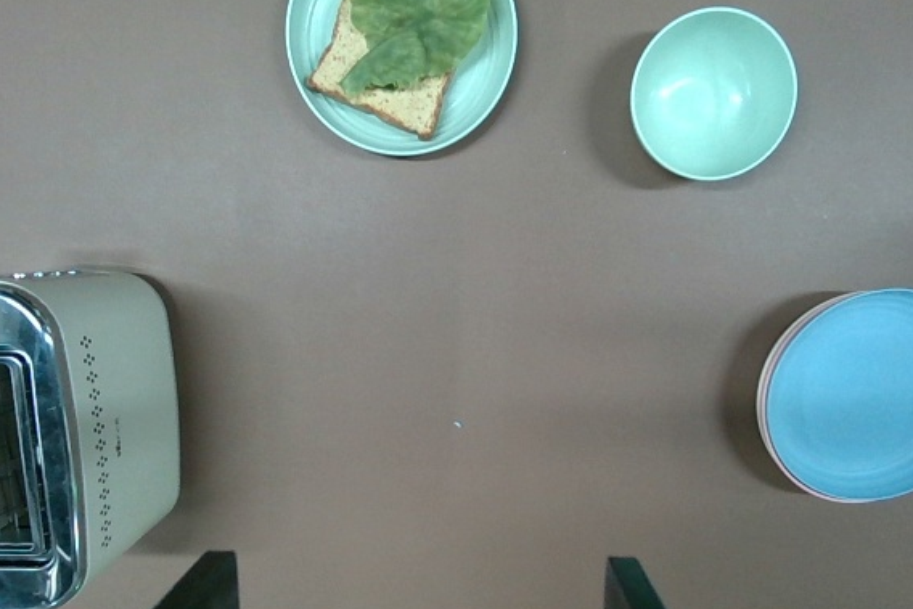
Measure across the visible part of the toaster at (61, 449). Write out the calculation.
True size ≈ 25.2 cm
Edge pixels: (61, 272), (61, 604)
Size in pixels = 604 − 272 = 332 px
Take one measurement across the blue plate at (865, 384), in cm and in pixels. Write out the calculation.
True size ≈ 19.5 cm
Edge pixels: (864, 293), (864, 500)
Size in pixels = 500 − 293 = 207 px
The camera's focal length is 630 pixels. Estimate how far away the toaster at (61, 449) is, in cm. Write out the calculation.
Distance from the camera = focal length × true size ÷ size in pixels = 630 × 25.2 ÷ 332 = 47.8 cm
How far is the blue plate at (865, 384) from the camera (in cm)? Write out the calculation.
Distance from the camera = focal length × true size ÷ size in pixels = 630 × 19.5 ÷ 207 = 59.3 cm
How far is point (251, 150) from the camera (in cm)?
56.8
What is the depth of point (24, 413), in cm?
42.9
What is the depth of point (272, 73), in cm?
55.7
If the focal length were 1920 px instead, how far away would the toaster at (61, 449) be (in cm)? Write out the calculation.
Distance from the camera = focal length × true size ÷ size in pixels = 1920 × 25.2 ÷ 332 = 145.7 cm
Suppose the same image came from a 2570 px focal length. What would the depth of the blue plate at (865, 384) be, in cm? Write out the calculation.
Distance from the camera = focal length × true size ÷ size in pixels = 2570 × 19.5 ÷ 207 = 242.1 cm
